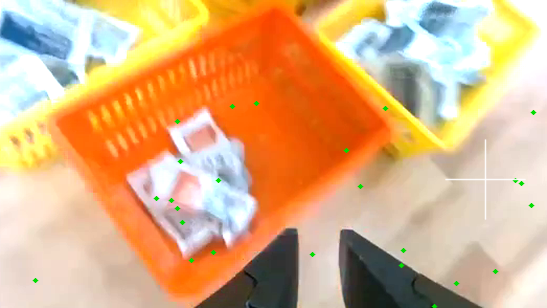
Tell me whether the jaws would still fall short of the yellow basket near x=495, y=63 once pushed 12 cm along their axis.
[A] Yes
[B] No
[A] Yes
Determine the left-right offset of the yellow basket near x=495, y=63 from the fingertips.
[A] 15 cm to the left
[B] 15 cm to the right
[B] 15 cm to the right
